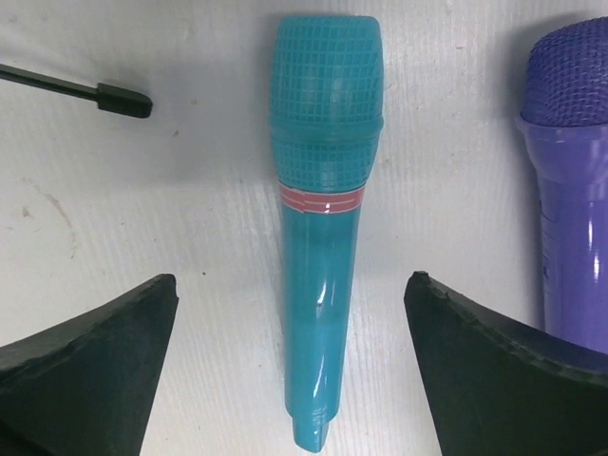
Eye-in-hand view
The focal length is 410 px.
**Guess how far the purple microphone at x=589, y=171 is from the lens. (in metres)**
0.166 metres

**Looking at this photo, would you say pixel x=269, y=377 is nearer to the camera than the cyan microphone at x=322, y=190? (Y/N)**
N

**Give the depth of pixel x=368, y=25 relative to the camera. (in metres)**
0.145 metres

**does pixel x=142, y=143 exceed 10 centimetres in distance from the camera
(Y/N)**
Y

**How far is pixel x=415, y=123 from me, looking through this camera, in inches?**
7.4 inches

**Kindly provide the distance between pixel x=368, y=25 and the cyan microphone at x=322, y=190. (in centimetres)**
6.1 centimetres

